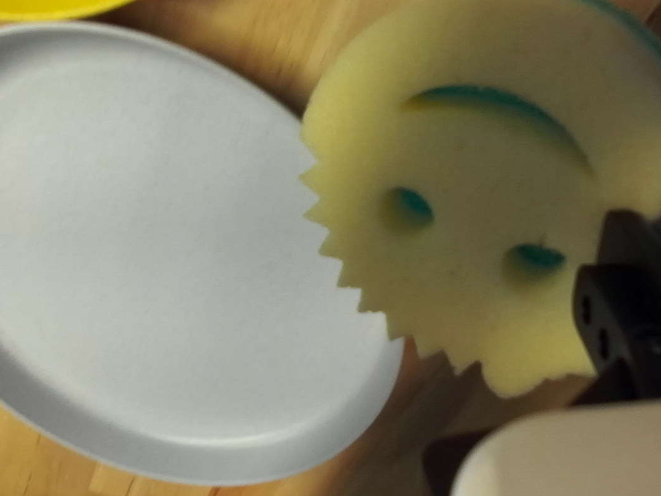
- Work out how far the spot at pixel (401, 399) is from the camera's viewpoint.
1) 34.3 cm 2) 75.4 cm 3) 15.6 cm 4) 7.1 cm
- 1
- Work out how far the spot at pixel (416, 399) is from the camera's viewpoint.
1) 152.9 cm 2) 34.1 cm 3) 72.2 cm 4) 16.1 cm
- 2
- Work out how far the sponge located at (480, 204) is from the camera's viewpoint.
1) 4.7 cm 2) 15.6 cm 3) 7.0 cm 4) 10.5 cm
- 2
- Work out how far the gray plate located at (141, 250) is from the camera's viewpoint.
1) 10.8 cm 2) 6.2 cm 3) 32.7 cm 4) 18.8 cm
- 3
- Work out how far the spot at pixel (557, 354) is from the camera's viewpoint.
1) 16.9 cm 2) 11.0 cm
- 1
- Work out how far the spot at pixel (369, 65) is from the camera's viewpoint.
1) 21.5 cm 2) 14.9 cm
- 2
